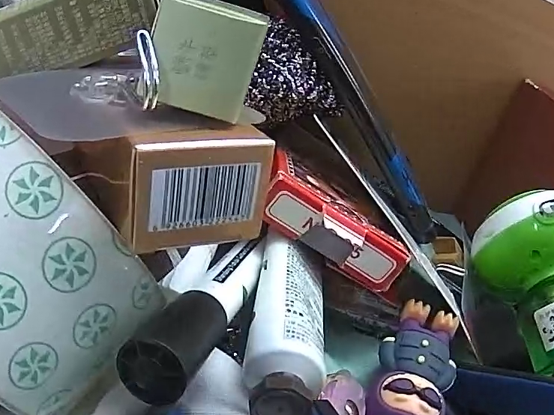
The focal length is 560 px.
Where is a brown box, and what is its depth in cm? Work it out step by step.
Location: (178, 188)
Endpoints: (98, 199), (270, 175)
Size in pixels = √((270 − 98)² + (199 − 175)²) = 174 px
Actual size ≈ 3.6 cm
Depth = focal length × actual size / size in pixels = 560 × 3.6 / 174 = 11.6 cm
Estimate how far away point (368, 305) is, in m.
0.215
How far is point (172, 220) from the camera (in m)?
0.112
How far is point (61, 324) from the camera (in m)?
0.115
